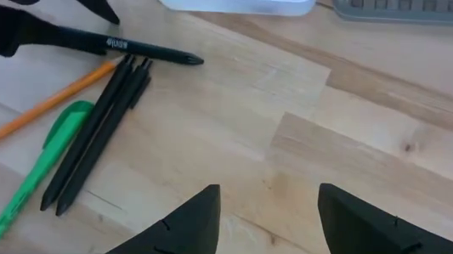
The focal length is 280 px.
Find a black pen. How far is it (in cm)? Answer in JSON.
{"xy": [133, 89], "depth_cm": 22.2}
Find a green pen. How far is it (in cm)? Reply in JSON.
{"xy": [66, 126], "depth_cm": 22.2}
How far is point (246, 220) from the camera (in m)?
0.213
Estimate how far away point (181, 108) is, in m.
0.224
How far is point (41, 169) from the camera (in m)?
0.223
